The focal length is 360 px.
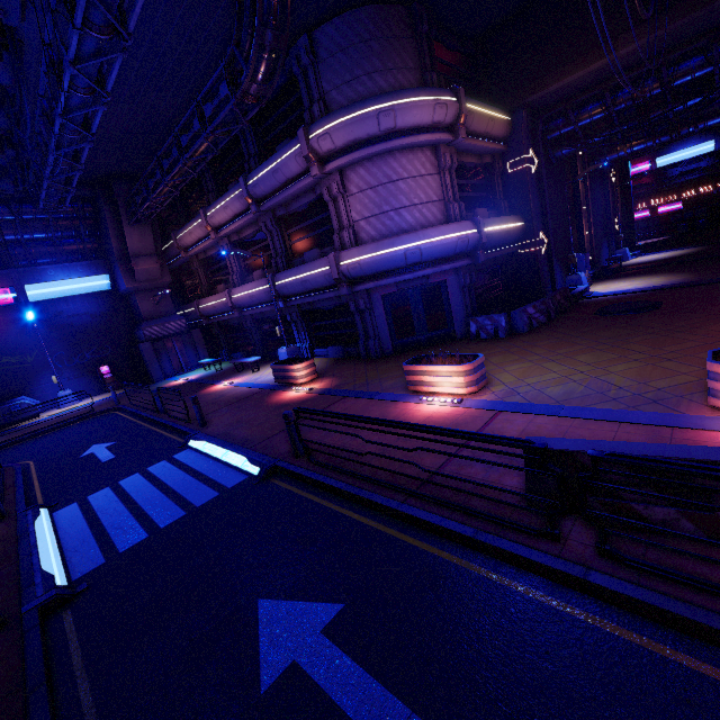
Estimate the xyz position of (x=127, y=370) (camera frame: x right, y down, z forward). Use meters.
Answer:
(-17.12, 0.79, 26.53)

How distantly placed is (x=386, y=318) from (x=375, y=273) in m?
2.20

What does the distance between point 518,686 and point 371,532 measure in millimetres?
2578

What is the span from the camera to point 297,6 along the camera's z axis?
1216cm

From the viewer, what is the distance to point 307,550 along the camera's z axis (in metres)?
5.31

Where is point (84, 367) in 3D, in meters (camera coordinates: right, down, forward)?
(-18.92, 0.50, 24.77)

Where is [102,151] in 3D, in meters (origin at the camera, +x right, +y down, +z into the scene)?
(-13.13, -10.66, 18.39)

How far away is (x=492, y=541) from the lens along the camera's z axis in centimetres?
441

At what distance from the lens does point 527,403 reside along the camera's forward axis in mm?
7863

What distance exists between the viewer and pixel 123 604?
512 centimetres

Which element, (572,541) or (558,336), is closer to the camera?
(572,541)

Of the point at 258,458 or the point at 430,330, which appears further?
the point at 430,330

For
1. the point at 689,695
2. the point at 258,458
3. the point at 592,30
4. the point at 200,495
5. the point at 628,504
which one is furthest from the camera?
the point at 592,30

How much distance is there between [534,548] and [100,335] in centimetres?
2965

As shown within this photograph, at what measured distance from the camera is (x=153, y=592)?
5.22 metres

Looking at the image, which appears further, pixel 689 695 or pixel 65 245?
pixel 65 245

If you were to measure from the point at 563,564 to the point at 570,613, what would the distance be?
0.46 meters

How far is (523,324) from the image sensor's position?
13.9m

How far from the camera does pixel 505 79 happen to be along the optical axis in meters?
16.2

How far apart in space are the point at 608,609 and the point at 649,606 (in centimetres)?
36

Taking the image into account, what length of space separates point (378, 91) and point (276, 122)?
5494 millimetres

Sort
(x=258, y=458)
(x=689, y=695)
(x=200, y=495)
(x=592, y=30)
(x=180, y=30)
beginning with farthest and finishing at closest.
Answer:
(x=592, y=30) > (x=180, y=30) > (x=258, y=458) > (x=200, y=495) > (x=689, y=695)

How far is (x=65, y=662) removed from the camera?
4.40 metres
